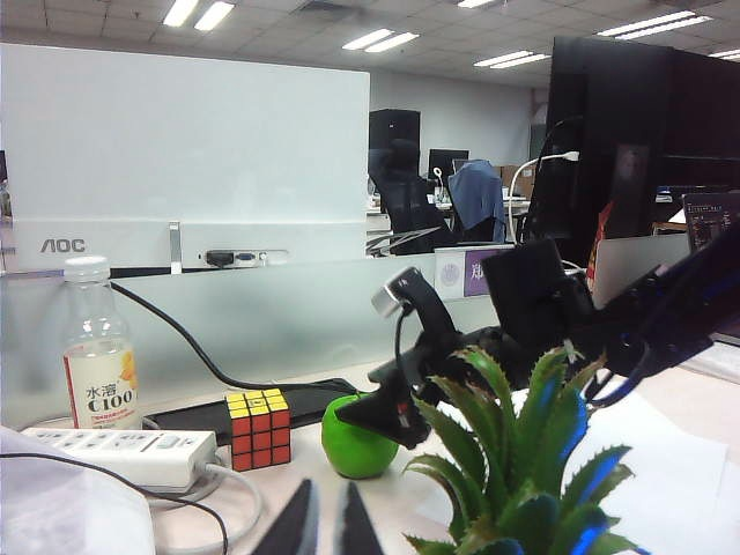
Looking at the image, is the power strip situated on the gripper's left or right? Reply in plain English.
Relative to the end effector, the power strip falls on the left.
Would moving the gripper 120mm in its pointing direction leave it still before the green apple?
yep
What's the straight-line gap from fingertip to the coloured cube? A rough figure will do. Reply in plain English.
From the fingertips, the distance to the coloured cube comes to 442mm.
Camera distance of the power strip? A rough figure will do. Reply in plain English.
The depth at the power strip is 460mm.
